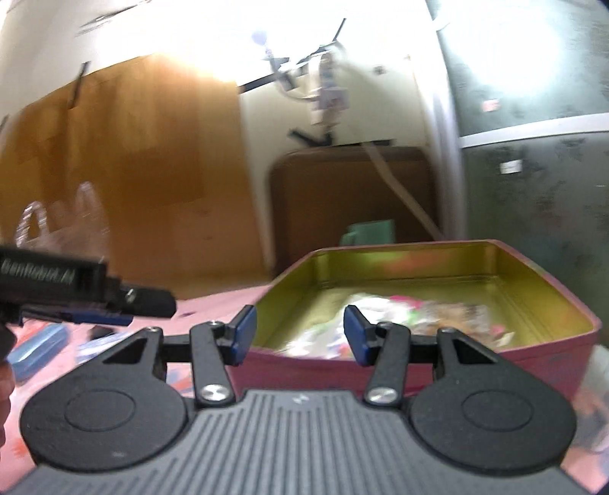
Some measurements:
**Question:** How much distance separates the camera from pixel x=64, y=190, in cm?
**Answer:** 49.4

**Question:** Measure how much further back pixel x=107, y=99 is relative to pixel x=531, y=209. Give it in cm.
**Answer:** 13.3

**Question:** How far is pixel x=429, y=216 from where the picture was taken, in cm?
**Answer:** 59.4

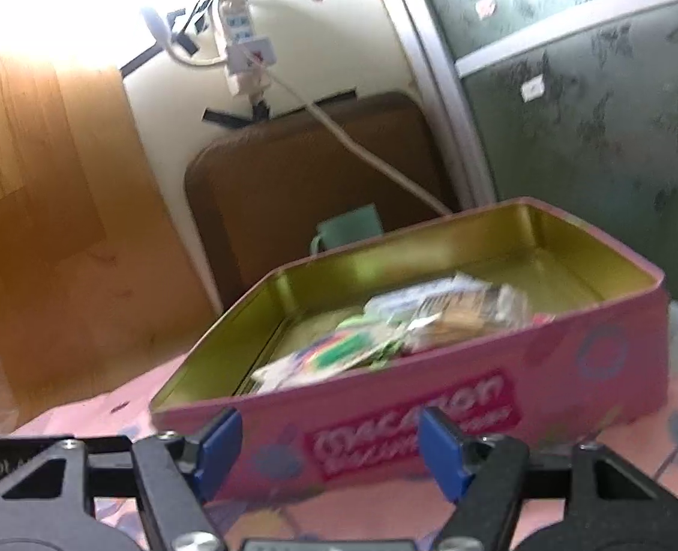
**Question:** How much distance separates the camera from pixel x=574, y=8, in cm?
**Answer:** 34.5

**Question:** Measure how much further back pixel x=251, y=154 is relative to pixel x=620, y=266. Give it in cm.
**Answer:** 34.5

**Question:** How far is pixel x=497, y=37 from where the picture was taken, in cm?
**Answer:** 47.2

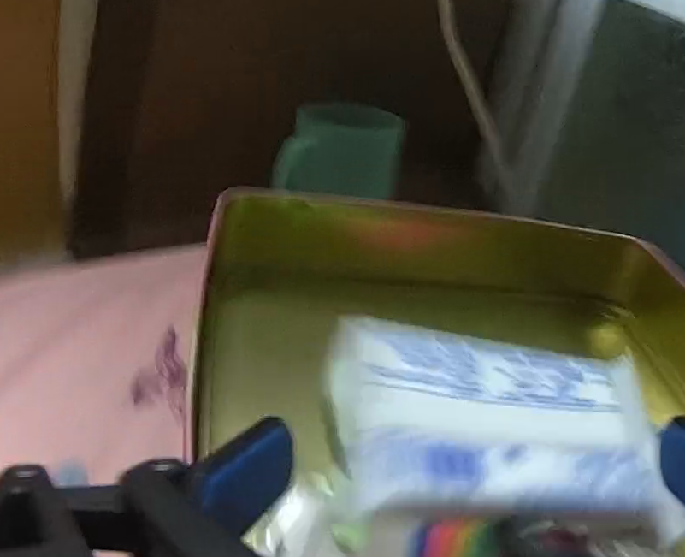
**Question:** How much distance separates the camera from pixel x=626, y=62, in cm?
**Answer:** 49.7

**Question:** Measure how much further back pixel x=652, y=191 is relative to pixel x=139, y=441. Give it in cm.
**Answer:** 20.0

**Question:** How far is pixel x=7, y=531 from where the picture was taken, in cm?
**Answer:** 8.4

